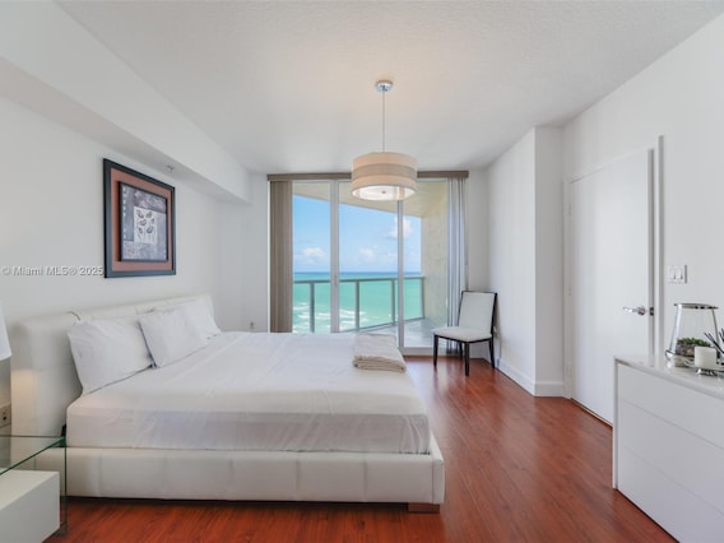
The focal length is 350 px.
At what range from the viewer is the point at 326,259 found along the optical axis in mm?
5013

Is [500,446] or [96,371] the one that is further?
[500,446]

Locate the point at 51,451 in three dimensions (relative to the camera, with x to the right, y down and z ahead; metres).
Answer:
(-1.63, 0.94, 1.74)

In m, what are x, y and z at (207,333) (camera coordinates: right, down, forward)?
(-1.48, 0.59, 3.24)

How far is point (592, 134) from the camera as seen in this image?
10.1 ft

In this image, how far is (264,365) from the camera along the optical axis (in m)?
2.39

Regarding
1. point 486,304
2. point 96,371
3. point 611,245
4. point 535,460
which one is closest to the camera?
point 96,371

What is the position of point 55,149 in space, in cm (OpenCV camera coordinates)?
(-195, -77, 211)

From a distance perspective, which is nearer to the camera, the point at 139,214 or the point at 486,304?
the point at 139,214

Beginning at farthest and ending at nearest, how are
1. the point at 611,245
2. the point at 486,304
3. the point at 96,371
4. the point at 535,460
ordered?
1. the point at 486,304
2. the point at 611,245
3. the point at 535,460
4. the point at 96,371

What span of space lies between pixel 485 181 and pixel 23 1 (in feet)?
15.4

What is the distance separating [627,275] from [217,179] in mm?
3843

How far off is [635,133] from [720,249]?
1076mm

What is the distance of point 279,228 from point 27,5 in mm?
3371

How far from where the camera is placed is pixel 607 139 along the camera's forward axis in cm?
289

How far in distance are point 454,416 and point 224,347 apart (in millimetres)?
2046

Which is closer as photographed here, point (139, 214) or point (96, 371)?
point (96, 371)

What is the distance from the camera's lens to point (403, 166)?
7.79 feet

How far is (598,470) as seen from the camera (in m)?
2.21

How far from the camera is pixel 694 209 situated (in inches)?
85.4

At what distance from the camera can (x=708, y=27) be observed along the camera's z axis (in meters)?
2.05

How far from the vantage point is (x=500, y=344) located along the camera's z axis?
14.5ft

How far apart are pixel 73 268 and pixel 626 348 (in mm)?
4027
